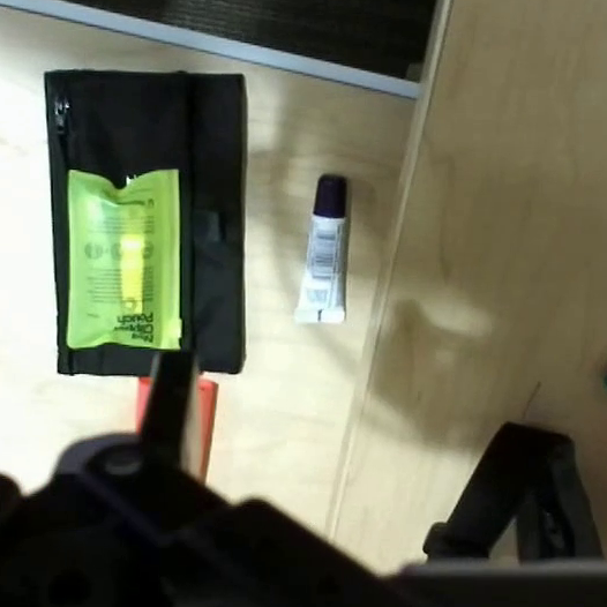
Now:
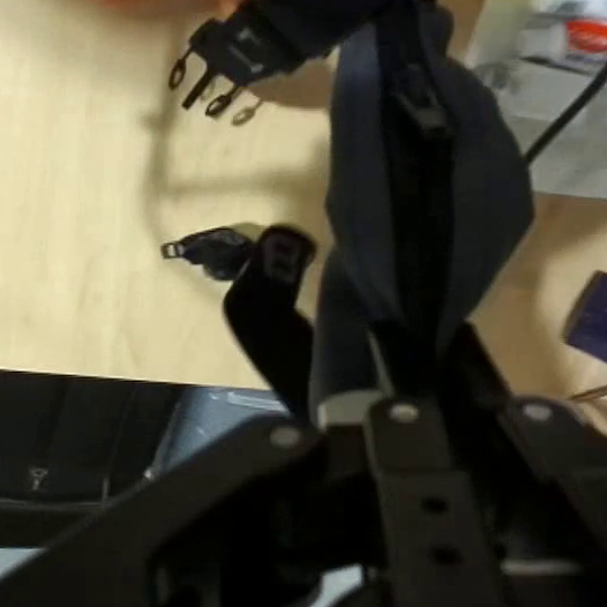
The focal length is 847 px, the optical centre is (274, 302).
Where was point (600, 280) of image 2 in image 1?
out of view
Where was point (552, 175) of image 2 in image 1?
out of view
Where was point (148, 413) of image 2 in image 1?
out of view
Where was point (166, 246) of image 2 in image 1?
out of view
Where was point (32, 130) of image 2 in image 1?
out of view
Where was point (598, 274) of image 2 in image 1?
out of view
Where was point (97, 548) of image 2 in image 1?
on the gripper
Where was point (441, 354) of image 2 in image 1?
on the gripper
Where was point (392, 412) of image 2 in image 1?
on the gripper
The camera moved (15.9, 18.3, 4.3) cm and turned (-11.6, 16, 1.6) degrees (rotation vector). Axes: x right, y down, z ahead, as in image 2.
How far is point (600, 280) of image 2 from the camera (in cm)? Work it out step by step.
In image 1: out of view, so can't triangulate
Depth ≈ 60.4 cm
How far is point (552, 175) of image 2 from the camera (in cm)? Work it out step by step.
In image 1: out of view, so can't triangulate
Depth ≈ 55.4 cm
